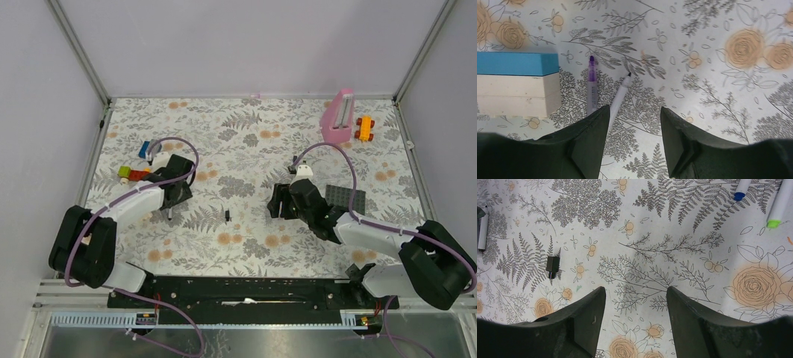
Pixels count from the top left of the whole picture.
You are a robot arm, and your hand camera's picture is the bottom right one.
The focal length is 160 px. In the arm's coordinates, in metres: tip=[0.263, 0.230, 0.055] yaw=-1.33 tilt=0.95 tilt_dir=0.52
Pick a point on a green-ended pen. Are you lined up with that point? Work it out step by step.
Green-ended pen: at (784, 199)
Spot straight below the gripper: (650, 286)
Gap right in the image ~ 0.129 m
Gap up in the image ~ 0.082 m
Image right, in the arm's axes = (cos(yaw), sin(yaw)) = (cos(-1.33), sin(-1.33)) = (0.238, -0.971)
Image up, in the arm's axes = (-sin(yaw), cos(yaw)) = (0.971, 0.238)
Move = gap right * image right + gap up * image up = 0.129 * (0.238, -0.971) + 0.082 * (0.971, 0.238) = (0.110, -0.106) m
Target = tip + move = (0.263, 0.230) + (0.110, -0.106) = (0.373, 0.124) m
Length of the move = sqrt(0.110**2 + (-0.106)**2) = 0.153 m
Lined up (within 0.02 m)? 0.153 >= 0.02, so no
